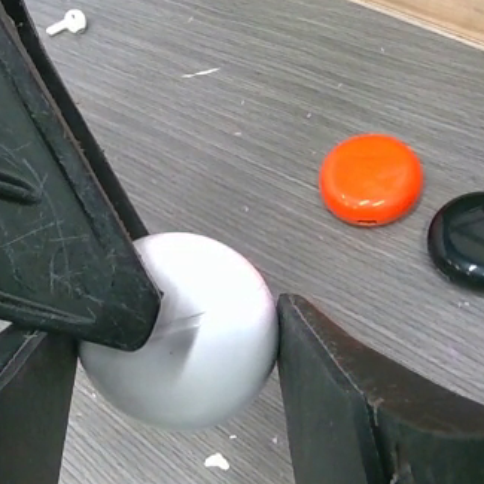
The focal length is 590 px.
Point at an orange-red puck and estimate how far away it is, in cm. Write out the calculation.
Location: (370, 176)
Edges: (320, 180), (422, 180)
Apparent size = 422 − 320 = 102 px
True size ≈ 4.8 cm
Depth = focal length × true size / apparent size = 590 × 4.8 / 102 = 27.8 cm
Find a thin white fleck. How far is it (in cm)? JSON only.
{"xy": [215, 460], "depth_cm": 25.5}
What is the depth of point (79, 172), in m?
0.106
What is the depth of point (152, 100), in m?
0.380
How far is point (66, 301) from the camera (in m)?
0.111
